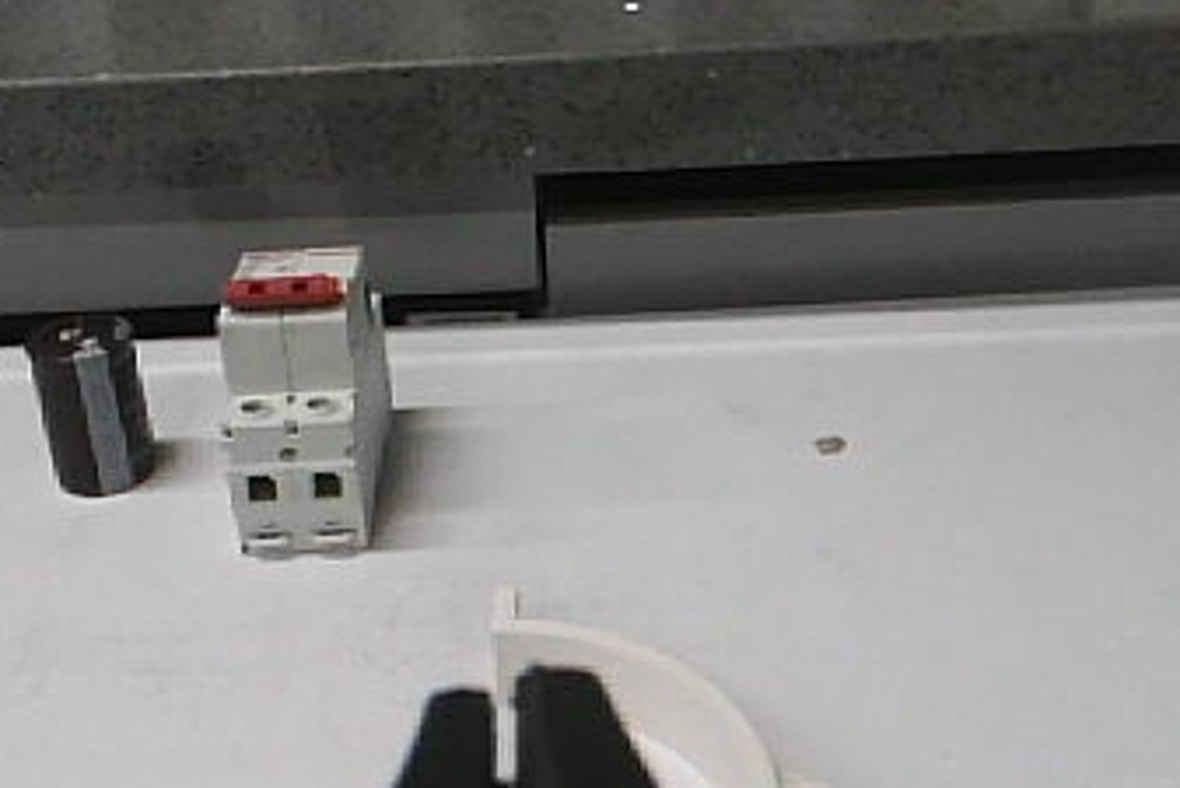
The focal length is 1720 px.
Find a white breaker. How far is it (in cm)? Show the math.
Pixel: (302, 316)
Opposite edges: (300, 250), (311, 547)
Apparent size = sqrt((311 - 300)**2 + (547 - 250)**2) = 297 px
Actual size ~ 8.1 cm
Distance from the camera = focal length * actual size / apparent size = 1720 * 8.1 / 297 = 46.9 cm
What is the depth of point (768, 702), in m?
0.399
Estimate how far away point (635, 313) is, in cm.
58.1
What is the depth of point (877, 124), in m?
0.530
